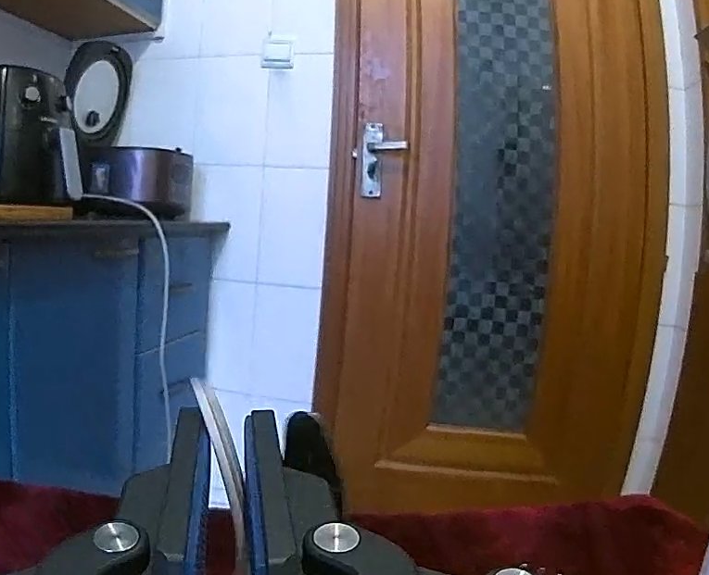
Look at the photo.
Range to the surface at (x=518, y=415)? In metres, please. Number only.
1.386
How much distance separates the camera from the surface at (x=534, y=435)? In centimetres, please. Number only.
137.7
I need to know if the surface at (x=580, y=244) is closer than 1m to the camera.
no
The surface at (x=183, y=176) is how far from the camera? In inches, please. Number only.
50.5
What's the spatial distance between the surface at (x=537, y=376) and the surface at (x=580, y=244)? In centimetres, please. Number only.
33.4
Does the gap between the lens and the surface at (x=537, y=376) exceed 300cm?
no
